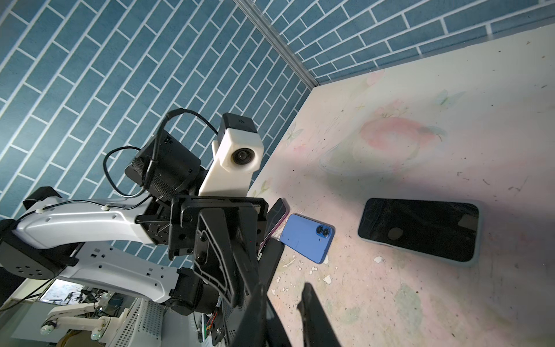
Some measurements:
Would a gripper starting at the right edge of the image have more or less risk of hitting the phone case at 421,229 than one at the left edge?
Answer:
more
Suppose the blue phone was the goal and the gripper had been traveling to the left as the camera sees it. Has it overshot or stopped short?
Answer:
overshot
